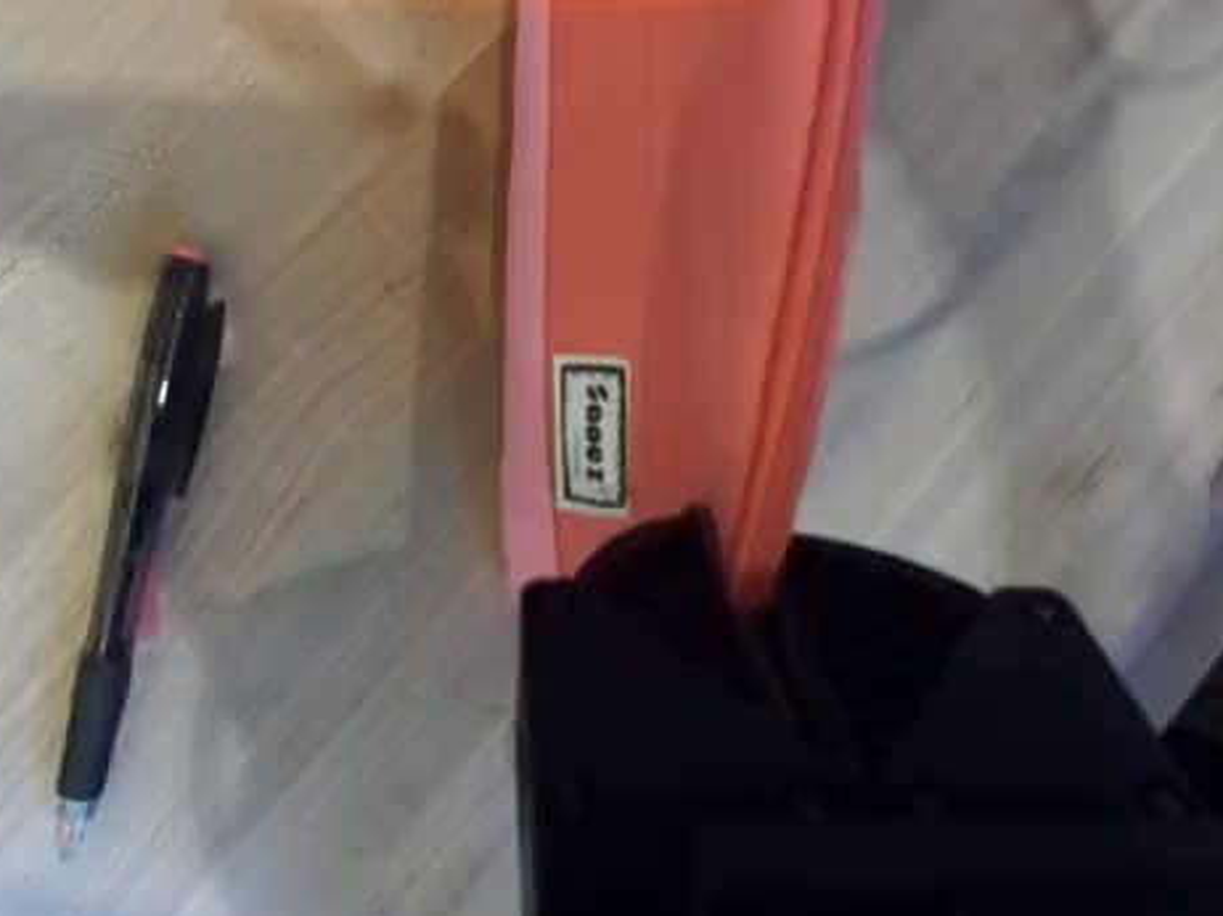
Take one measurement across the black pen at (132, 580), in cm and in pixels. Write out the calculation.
Physical size ≈ 14.4 cm
Edges: (76, 845), (201, 255)
Apparent size = sqrt((201 - 76)^2 + (845 - 255)^2) = 603 px
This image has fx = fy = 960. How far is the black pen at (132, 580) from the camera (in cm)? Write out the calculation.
Distance = focal length * physical size / apparent size = 960 * 14.4 / 603 = 22.9 cm
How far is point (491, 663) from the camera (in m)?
0.27
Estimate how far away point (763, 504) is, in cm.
15.5
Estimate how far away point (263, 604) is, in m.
0.24
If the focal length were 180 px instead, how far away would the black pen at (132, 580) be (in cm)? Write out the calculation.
Distance = focal length * physical size / apparent size = 180 * 14.4 / 603 = 4.3 cm
